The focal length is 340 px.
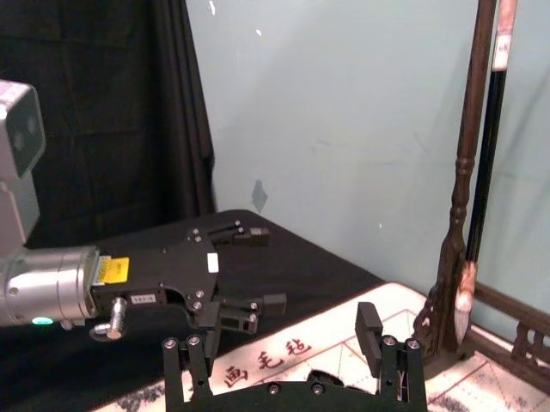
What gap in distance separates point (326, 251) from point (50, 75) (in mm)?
666

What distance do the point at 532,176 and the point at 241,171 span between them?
0.557 m

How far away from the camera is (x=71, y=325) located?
0.286m

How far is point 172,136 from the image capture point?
834 millimetres

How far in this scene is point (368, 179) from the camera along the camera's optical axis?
46.9 cm

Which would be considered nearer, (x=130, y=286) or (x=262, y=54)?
(x=130, y=286)

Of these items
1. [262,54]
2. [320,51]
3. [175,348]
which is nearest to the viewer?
[175,348]

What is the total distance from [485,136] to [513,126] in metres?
0.128

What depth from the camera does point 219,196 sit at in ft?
2.932

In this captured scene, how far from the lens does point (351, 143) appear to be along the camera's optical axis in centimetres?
48.0

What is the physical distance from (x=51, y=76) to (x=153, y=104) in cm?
21.4

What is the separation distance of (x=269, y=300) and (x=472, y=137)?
0.193 metres

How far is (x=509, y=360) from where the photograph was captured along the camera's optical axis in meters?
0.253

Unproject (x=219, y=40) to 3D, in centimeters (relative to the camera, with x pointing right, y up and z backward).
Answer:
(-11.4, 35.3, -71.6)

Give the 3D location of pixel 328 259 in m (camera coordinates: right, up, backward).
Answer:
(0.087, -0.084, -0.533)

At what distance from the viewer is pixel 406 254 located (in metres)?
0.440

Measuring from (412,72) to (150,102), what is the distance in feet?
2.119

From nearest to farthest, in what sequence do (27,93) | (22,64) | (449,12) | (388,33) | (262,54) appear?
(27,93), (449,12), (388,33), (262,54), (22,64)

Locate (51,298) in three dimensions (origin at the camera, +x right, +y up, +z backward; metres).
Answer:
(-0.158, -0.066, -0.240)

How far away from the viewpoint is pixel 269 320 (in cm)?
40.2

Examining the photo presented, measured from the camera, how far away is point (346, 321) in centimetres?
39.2

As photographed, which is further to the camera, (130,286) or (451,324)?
(451,324)

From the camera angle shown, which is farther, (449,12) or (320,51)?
(320,51)
